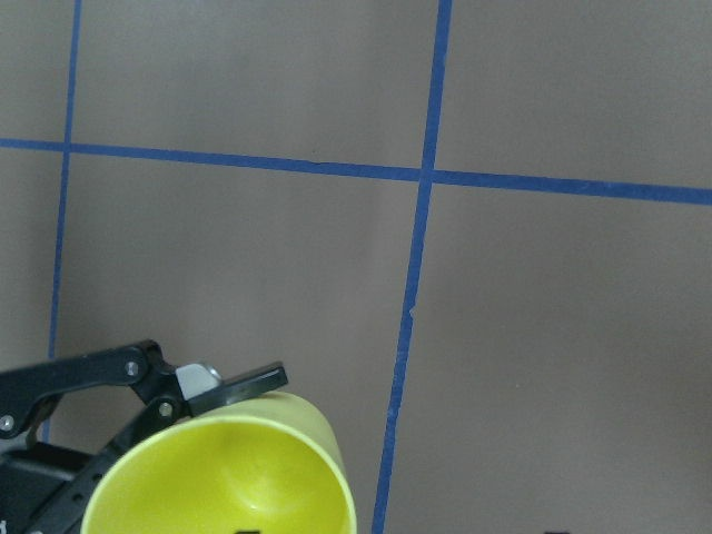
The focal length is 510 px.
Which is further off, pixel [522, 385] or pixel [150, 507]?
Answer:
pixel [522, 385]
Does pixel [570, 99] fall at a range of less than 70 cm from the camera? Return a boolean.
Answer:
true
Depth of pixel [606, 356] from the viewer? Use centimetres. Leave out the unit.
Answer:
34.0
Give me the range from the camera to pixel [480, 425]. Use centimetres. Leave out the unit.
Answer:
37.6
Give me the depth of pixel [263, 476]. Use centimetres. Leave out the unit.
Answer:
21.2
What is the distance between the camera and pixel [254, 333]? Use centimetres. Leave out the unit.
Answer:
45.6
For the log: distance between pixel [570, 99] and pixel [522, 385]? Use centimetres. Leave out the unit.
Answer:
19.9
